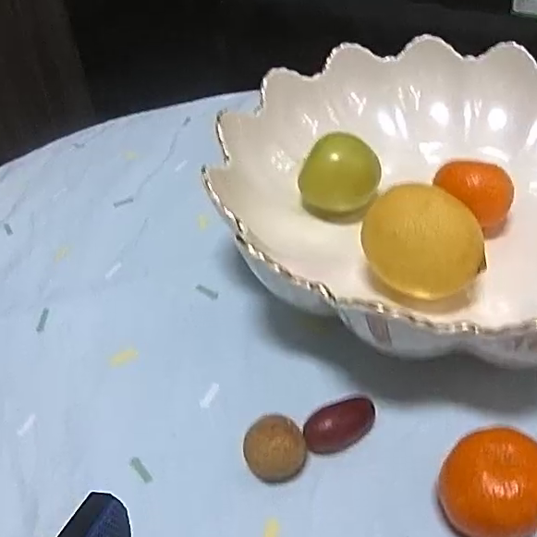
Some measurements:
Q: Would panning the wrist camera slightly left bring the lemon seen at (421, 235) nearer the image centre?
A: No.
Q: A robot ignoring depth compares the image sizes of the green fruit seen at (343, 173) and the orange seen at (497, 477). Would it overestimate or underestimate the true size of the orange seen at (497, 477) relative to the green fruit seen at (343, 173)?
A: Overestimate.
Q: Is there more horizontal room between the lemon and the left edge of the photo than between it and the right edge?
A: Yes.
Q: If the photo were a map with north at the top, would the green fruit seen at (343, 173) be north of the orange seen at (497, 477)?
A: Yes.
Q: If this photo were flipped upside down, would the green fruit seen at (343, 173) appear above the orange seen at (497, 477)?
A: No.
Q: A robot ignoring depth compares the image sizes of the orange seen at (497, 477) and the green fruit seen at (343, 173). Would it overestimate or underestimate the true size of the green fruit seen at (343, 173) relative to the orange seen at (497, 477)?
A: Underestimate.
